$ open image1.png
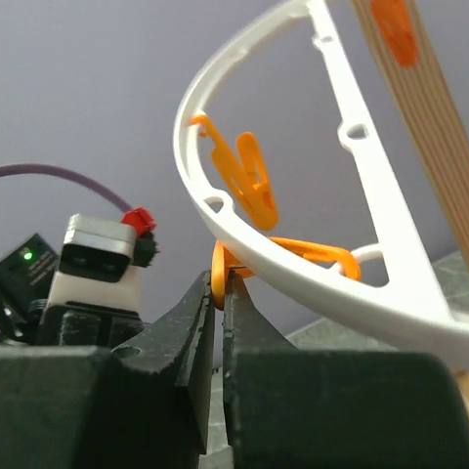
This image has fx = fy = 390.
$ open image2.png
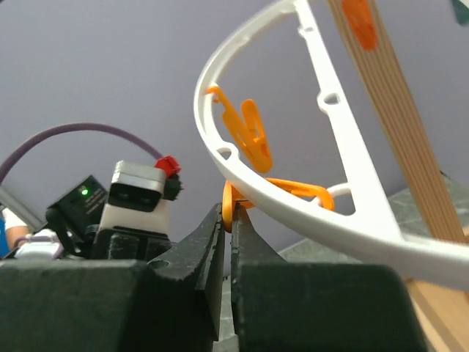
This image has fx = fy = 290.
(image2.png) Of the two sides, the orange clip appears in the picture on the right.
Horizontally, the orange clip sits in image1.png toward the right.
